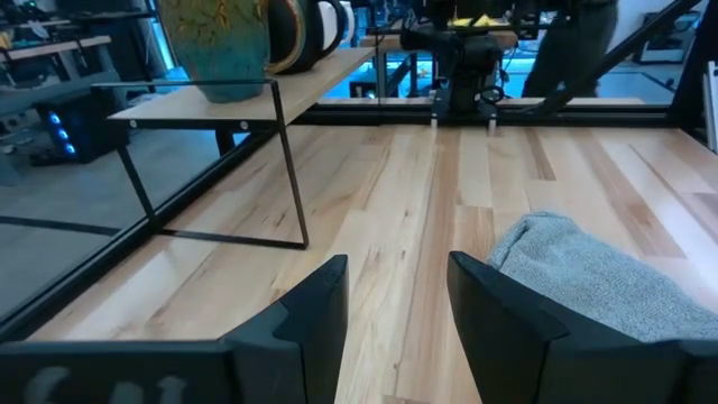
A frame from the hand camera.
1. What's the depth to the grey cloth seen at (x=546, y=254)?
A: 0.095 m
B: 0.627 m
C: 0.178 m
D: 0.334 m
D: 0.334 m
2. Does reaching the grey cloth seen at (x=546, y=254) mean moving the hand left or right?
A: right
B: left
A: right
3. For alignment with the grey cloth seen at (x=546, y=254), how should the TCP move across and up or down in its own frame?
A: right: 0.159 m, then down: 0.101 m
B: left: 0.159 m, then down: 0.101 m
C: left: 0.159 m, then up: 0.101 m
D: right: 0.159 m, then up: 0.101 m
A: right: 0.159 m, then down: 0.101 m
